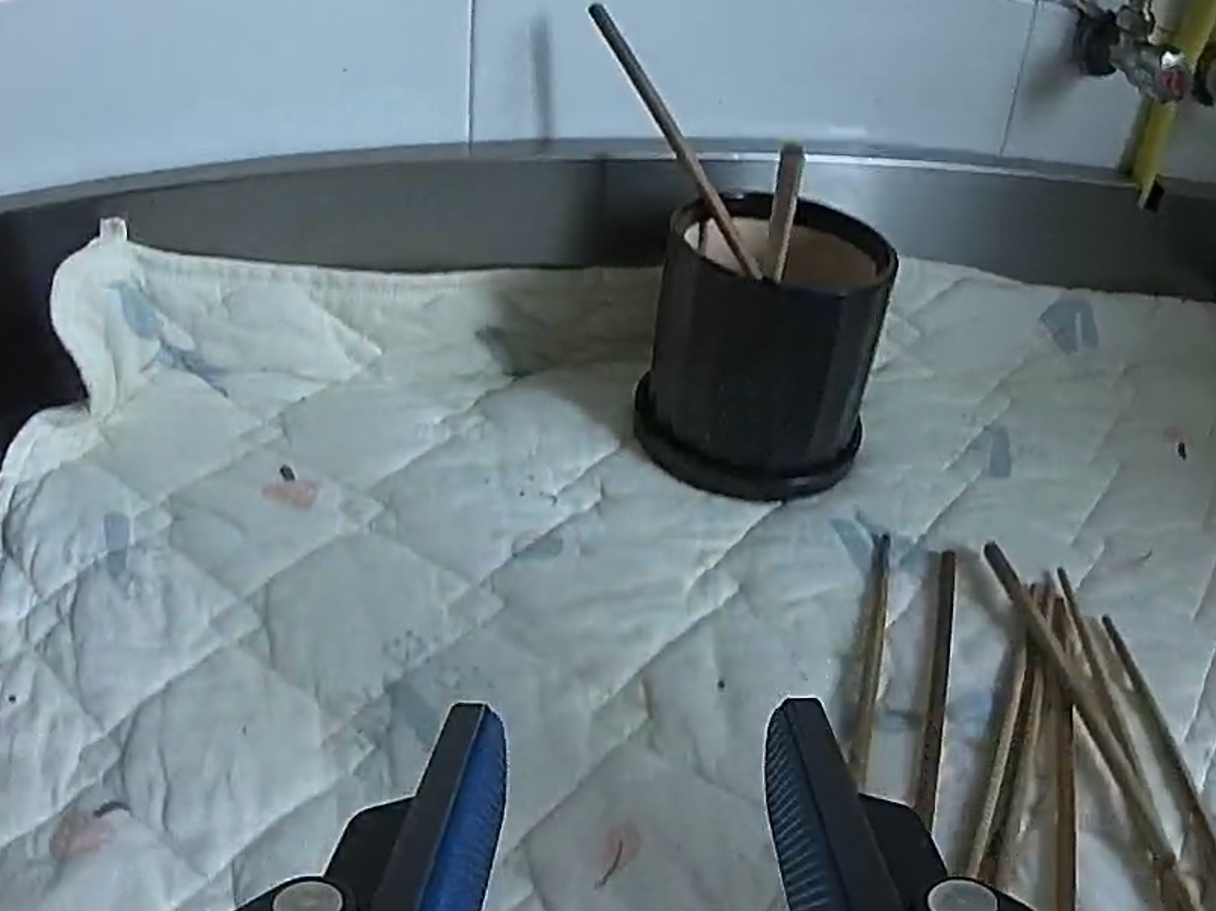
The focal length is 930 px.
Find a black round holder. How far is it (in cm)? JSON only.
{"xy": [746, 405], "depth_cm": 40.9}
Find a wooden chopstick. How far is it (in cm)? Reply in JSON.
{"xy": [603, 23], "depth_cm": 40.3}
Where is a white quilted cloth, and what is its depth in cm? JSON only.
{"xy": [327, 506], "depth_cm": 39.8}
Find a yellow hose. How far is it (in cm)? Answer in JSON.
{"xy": [1207, 2], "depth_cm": 46.8}
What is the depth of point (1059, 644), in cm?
36.3
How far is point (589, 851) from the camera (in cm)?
28.5
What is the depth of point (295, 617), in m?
0.35
